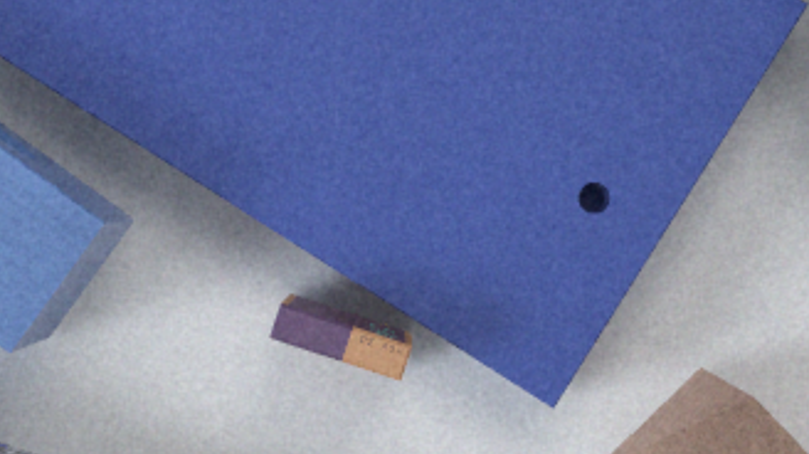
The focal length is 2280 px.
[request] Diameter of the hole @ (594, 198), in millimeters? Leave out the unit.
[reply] 7
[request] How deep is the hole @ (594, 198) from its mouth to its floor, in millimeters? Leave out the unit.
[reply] 15
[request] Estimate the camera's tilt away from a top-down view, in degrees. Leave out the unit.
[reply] 1
